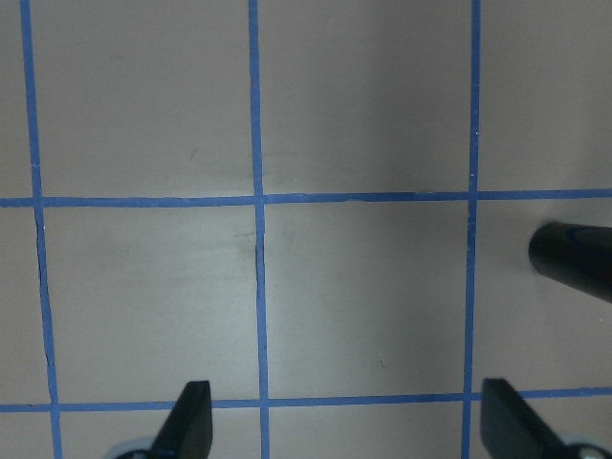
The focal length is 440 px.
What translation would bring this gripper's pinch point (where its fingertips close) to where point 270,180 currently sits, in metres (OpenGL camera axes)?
(-0.056, 0.112, -0.330)

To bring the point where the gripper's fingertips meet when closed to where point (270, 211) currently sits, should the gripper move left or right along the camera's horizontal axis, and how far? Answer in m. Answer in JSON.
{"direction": "left", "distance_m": 0.057}

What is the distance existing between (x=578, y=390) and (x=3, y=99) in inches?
28.92

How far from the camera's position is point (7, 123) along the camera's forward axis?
0.474 m

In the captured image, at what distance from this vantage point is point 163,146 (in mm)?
483

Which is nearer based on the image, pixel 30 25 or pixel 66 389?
pixel 30 25

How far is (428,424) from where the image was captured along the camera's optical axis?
52.8cm

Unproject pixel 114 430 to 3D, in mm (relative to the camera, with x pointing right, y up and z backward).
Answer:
(-229, -236, -515)

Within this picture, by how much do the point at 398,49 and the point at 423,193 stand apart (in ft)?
0.525

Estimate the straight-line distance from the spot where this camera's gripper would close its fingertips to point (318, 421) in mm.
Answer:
400

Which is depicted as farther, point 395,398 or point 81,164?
point 395,398

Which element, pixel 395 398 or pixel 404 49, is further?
pixel 395 398

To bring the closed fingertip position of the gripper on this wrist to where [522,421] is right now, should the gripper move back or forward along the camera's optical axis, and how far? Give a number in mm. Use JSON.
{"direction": "back", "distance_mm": 43}

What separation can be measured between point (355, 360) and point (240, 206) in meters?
0.222

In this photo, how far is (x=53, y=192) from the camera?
0.484 metres

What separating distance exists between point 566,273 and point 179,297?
41.0 centimetres

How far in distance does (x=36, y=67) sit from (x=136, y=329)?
0.995 feet

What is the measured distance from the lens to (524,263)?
0.513m

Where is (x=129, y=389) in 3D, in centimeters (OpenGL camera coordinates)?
(-20.9, -18.6, -51.0)

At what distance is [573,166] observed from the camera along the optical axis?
1.648 ft

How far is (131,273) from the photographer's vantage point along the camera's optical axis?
0.496 meters

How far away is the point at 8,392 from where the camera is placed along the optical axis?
50.5 cm

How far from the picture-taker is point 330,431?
525 millimetres

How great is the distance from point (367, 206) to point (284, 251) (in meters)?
0.107

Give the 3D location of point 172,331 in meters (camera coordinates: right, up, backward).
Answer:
(-0.157, -0.117, -0.505)
